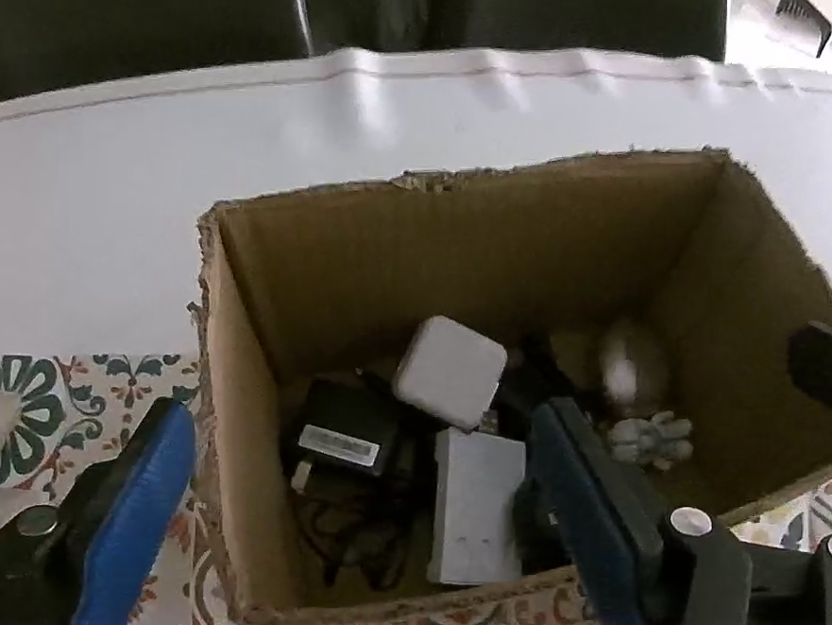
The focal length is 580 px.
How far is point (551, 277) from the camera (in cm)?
27.8
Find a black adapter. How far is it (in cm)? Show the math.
Location: (340, 438)
Opposite edges: (297, 420), (399, 436)
Size in the image = sqrt((399 - 297)^2 + (436 - 420)^2) = 103 px
True size ≈ 5.0 cm
Depth = focal length * true size / size in the image = 580 * 5.0 / 103 = 28.2 cm
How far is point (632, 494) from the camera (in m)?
0.082
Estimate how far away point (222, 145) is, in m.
0.454
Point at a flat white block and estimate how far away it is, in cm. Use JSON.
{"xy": [478, 504], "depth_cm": 24.6}
